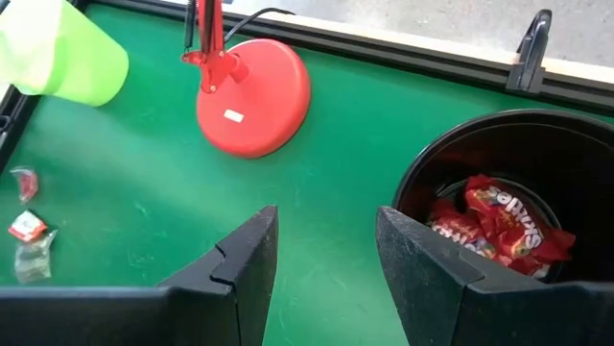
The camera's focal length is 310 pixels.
> If the gripper were to line up with the black cup seen at <499, 153>, would it shift left or right?
right
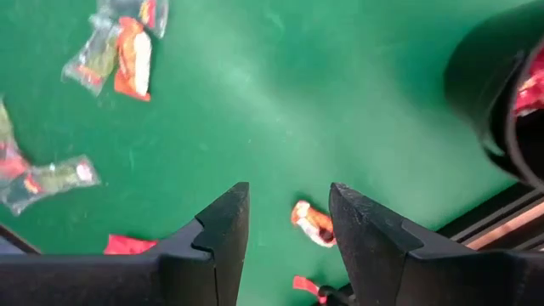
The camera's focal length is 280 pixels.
> If the gripper were to line up with the black cup seen at <497, 85>, would it shift left or right?
right
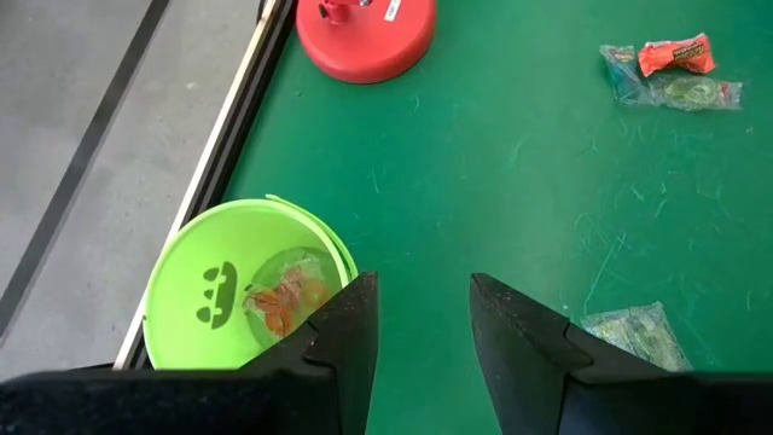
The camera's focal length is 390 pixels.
> If the gripper were to line up with the lime-green cup, would it shift left or right?
left
